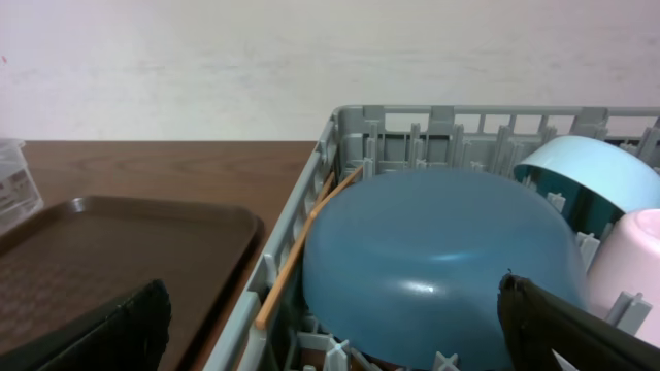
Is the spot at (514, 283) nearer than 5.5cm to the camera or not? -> no
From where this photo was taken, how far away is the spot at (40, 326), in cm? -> Maybe 29.4cm.
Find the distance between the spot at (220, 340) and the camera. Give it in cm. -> Around 16.6cm.
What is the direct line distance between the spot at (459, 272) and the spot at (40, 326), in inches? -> About 13.9in, straight-line.
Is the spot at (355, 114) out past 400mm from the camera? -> yes
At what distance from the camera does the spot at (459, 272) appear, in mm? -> The spot at (459, 272) sits about 180mm away.
